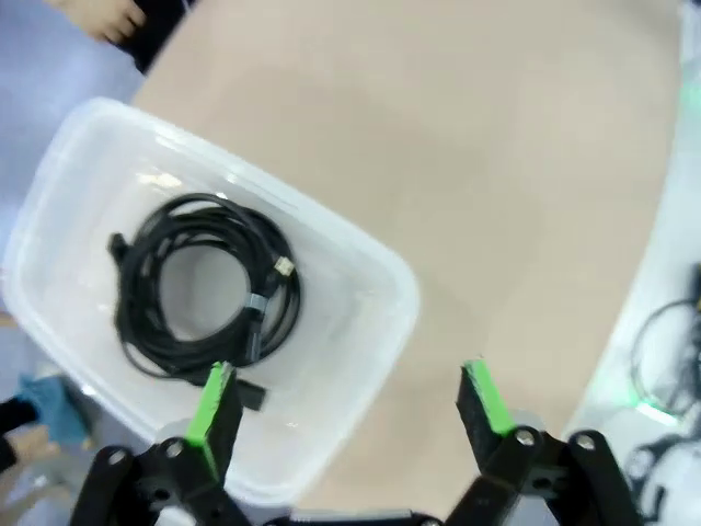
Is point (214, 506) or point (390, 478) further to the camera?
point (390, 478)

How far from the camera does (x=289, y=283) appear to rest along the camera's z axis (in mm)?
338

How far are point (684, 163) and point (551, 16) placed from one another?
0.396 meters

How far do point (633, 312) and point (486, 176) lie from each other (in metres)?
0.374

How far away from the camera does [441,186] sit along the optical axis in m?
0.368

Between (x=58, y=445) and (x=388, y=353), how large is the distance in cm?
174.9

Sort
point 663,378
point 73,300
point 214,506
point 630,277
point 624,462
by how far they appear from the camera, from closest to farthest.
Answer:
point 214,506, point 73,300, point 630,277, point 624,462, point 663,378

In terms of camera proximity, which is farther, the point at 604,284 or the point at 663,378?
the point at 663,378

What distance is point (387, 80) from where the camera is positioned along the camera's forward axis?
37.0cm

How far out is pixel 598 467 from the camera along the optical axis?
0.079 meters

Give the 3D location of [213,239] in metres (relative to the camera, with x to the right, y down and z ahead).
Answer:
(-0.125, -0.029, 0.350)

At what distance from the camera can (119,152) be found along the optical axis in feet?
1.089

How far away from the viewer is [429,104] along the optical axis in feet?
1.209

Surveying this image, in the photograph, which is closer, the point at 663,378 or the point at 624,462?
the point at 624,462

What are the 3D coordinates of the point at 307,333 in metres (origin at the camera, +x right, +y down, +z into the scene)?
(-0.039, 0.058, 0.362)

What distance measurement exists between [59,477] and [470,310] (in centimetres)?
188.6

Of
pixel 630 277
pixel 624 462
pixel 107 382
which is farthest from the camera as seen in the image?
pixel 624 462

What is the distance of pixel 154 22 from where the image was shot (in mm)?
524

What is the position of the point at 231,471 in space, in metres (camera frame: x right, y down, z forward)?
(-0.089, 0.152, 0.266)

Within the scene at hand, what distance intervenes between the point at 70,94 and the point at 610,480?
1952 mm

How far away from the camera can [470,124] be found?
367 millimetres

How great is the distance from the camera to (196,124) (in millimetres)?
376

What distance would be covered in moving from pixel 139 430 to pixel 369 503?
0.242 m
